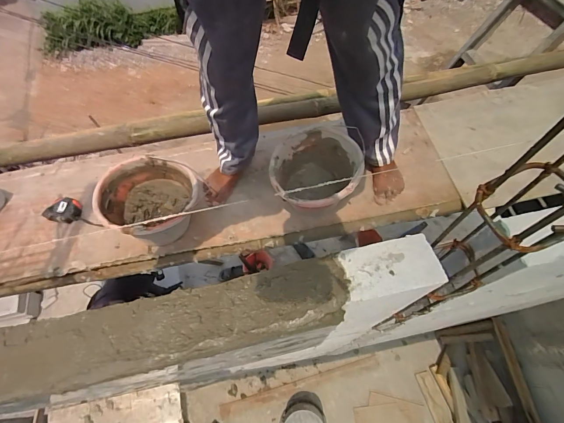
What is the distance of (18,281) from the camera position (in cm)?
88.2

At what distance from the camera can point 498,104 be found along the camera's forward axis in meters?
1.247

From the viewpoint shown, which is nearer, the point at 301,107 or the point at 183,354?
the point at 183,354

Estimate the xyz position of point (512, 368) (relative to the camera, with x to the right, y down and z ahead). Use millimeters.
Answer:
(1551, 1054, 2165)

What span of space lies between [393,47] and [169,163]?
2.035 ft

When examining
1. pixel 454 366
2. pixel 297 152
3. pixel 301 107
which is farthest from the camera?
pixel 454 366

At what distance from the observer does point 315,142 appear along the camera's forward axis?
0.940m

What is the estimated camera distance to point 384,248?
17.99 inches

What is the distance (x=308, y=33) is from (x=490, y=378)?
8.543 ft

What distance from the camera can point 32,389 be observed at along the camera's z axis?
0.403 metres

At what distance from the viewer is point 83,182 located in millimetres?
1001

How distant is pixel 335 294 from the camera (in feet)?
1.411

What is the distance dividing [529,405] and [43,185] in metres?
2.848

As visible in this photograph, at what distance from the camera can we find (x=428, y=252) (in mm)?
452

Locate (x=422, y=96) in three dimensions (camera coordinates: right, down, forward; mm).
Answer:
(577, -471, 1320)

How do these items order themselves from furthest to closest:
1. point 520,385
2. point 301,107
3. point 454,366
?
point 454,366 → point 520,385 → point 301,107

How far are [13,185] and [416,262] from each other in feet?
3.892

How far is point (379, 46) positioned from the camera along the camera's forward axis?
25.19 inches

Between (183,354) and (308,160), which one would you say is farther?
(308,160)

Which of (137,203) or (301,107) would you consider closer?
(137,203)

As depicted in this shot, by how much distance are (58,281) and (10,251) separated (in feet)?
0.486

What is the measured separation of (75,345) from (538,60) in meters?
2.078

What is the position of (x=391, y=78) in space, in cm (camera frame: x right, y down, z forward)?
(25.5, -31.0, 75.3)
